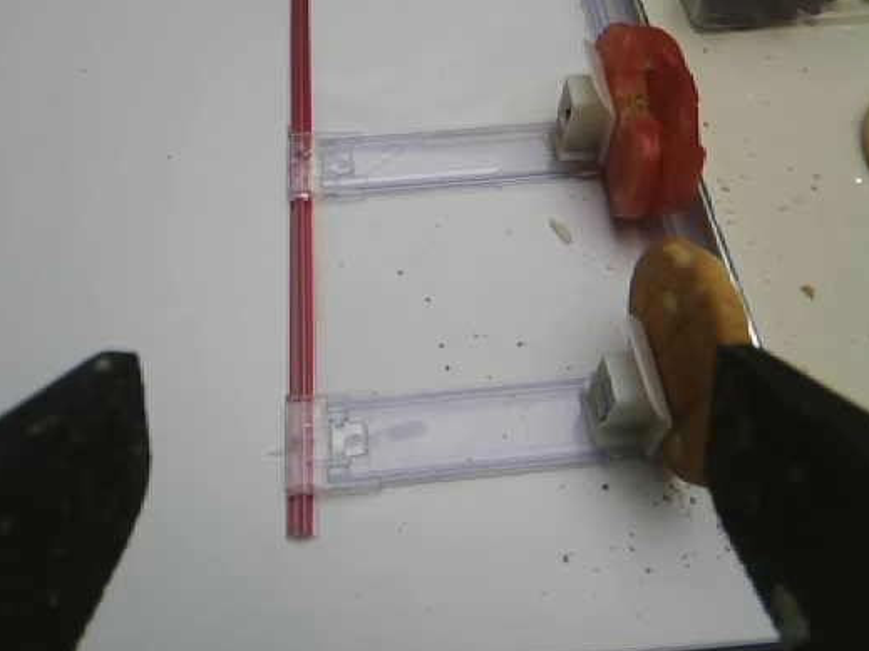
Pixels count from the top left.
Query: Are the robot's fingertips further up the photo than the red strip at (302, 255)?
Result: No.
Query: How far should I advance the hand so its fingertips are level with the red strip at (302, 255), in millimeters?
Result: Estimated 246 mm.
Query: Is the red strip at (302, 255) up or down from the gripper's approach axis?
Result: Move down.
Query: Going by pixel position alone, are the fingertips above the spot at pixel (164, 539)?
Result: Yes.
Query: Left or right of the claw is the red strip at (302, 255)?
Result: left
